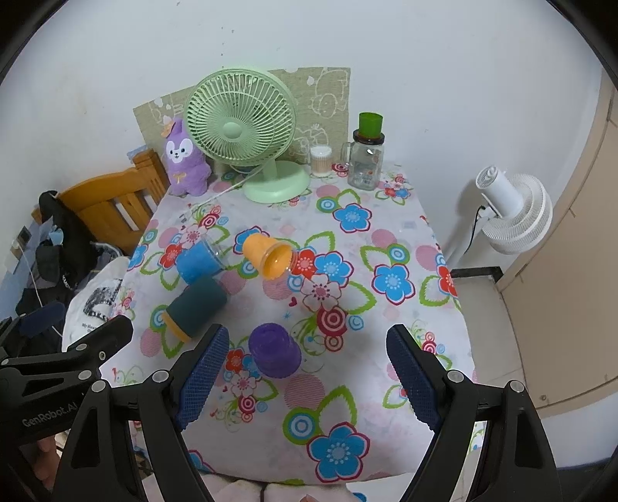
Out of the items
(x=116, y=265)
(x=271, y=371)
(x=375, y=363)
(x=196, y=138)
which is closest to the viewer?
(x=271, y=371)

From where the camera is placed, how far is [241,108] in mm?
319

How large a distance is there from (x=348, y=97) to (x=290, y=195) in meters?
0.301

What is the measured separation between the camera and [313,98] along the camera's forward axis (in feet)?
1.610

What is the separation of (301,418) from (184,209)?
56.3cm

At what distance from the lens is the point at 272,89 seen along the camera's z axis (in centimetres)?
31.0

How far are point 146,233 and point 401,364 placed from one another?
2.127 ft

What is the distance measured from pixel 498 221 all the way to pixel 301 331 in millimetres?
689

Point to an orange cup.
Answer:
(270, 255)

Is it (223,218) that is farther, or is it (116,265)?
(116,265)

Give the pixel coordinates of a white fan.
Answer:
(514, 212)

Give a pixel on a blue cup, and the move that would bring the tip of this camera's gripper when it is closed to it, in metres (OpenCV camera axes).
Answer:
[199, 259], offset (-0.191, -0.045, 0.260)

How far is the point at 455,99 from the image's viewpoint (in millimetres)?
448

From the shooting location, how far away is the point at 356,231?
1.580ft

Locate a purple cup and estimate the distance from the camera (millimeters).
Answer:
[275,355], 269 millimeters

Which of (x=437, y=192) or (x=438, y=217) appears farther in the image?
(x=438, y=217)

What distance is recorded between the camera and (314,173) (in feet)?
1.981

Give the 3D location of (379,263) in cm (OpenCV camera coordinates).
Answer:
(13.5, -0.2, 43.3)

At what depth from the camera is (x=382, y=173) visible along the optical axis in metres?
0.607

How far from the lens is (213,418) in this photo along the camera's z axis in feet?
0.932

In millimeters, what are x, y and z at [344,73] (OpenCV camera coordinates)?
(89, -460, 434)
